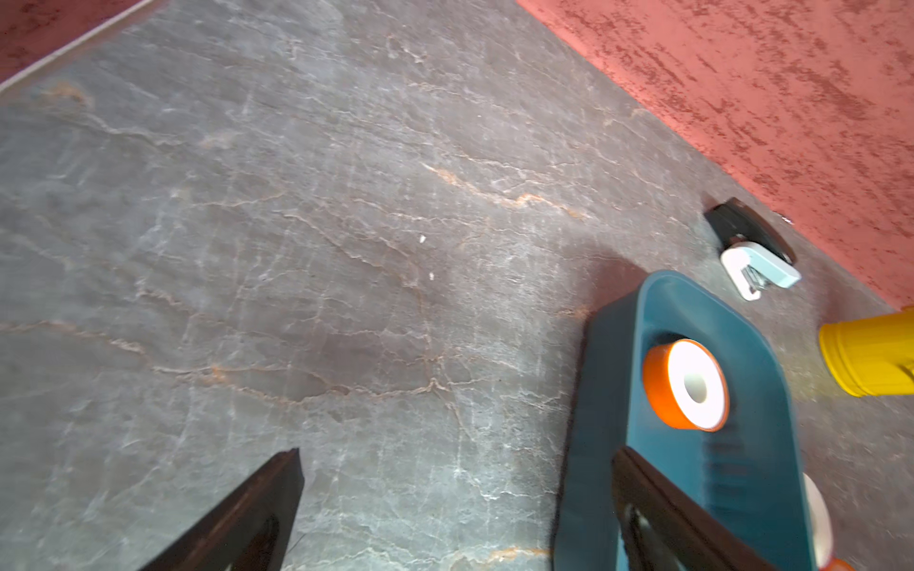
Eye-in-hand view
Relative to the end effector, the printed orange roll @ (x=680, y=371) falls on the right.
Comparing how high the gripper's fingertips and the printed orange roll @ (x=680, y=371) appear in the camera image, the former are lower.
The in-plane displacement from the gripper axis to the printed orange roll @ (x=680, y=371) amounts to 0.193 metres right and 0.098 metres down.
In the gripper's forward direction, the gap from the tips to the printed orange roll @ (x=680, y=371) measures 0.149 metres.
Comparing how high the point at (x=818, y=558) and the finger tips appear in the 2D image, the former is lower.
